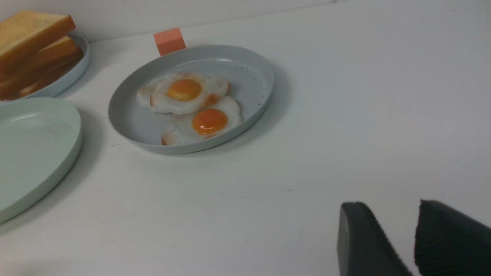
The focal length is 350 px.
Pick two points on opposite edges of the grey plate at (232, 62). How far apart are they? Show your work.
True size ≈ 18.5 cm
Edge pixels: (110, 123), (273, 76)
Apparent size = √((273 - 110)² + (123 - 76)²) = 170 px
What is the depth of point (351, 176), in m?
0.293
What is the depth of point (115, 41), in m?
0.558
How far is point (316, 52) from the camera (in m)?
0.442
